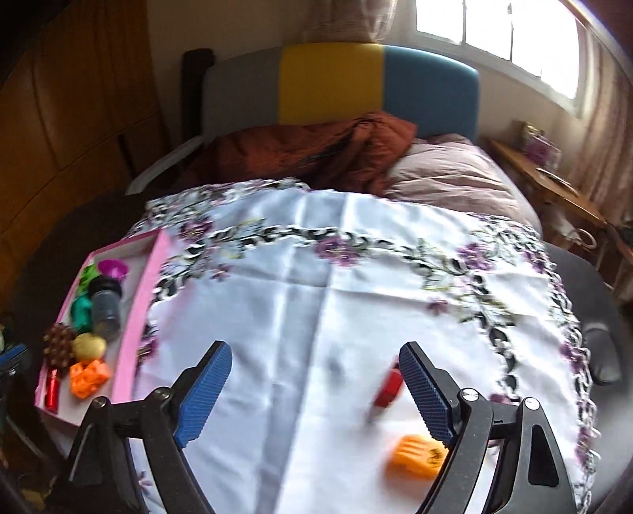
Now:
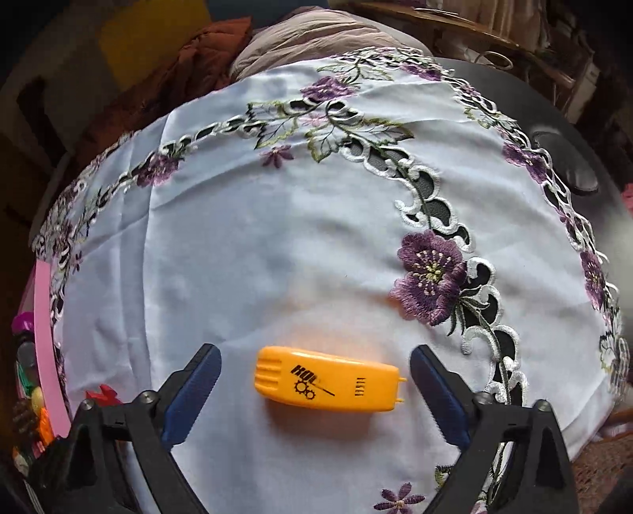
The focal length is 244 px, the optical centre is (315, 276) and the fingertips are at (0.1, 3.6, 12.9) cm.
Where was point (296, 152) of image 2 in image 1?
[449, 309]
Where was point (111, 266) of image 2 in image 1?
[272, 309]
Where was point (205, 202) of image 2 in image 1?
[379, 311]
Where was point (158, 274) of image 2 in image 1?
[327, 346]
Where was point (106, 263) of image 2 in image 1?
[265, 302]
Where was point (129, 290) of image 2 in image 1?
[290, 342]
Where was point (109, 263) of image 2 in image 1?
[270, 305]
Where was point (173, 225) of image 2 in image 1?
[348, 313]
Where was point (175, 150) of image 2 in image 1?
[354, 242]
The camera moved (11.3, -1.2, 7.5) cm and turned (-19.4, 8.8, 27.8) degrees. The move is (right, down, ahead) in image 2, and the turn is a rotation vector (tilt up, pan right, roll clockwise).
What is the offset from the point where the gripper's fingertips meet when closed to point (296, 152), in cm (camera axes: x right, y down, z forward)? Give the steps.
In image 1: (449, 309)
Lens distortion: too large to triangulate
Estimated depth ~ 18.3 cm
Right of the camera ~ -1.5 cm
Down from the camera ~ -10.3 cm
From the fingertips = (right, down, depth) - fingertips = (-1.5, -10.3, 18.3) - (0.1, 3.6, 12.9) = (-1.6, -13.9, 5.4) cm
Is that point where the fingertips would close? no
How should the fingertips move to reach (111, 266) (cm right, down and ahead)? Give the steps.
In image 1: (272, 309)
Lens distortion: too large to triangulate
Estimated depth ~ 17.3 cm
Right of the camera ~ -19.5 cm
Down from the camera ~ -1.0 cm
From the fingertips = (right, down, depth) - fingertips = (-19.5, -1.0, 17.3) - (0.1, 3.6, 12.9) = (-19.6, -4.6, 4.4) cm
Is that point where the fingertips would close? no
